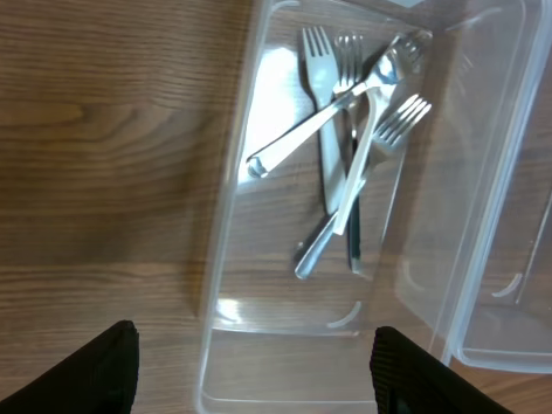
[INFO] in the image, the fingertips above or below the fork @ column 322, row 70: below
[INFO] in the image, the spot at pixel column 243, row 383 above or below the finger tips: below
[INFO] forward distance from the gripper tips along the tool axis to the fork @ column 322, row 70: 26.1 centimetres
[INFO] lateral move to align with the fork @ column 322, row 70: right: 5.4 centimetres
